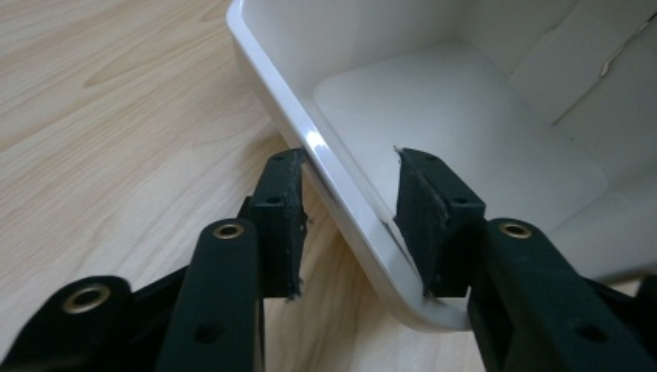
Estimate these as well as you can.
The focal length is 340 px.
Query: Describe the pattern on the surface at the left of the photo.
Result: light wood grain
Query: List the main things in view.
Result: black gripper fingers, white container, wooden surface
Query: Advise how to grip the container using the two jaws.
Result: close the jaws on its rim, one on each side
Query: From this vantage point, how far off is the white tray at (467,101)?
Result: 19.3 centimetres
